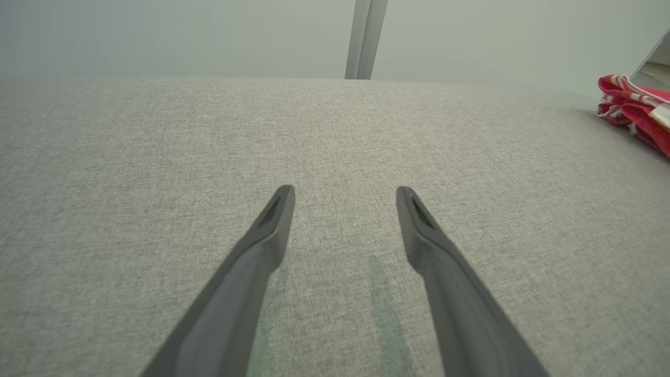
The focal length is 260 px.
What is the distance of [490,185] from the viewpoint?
18.5cm

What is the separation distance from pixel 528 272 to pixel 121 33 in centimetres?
68.1

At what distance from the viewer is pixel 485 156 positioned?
21.3cm

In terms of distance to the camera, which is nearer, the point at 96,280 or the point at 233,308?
the point at 233,308

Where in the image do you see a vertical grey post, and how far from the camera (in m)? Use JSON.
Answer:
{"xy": [366, 36], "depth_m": 0.589}

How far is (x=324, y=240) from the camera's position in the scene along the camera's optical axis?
0.134 metres

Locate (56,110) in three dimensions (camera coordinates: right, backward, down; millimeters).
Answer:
(-223, -192, -55)

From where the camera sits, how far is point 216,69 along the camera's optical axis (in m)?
0.543

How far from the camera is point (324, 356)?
0.098 meters

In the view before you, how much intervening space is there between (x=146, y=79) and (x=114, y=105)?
0.196 feet

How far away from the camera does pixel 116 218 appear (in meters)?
0.127

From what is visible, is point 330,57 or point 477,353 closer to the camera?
point 477,353

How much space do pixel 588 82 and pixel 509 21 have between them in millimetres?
468

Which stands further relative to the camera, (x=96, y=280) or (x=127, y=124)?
(x=127, y=124)

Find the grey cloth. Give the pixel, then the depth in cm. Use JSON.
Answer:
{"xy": [157, 157], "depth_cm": 16.3}

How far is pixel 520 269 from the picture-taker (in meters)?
0.137

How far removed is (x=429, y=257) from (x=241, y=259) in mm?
54

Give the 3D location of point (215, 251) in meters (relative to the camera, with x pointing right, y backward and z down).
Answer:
(-0.057, -0.122, 0.034)

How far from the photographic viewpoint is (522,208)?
0.172 meters
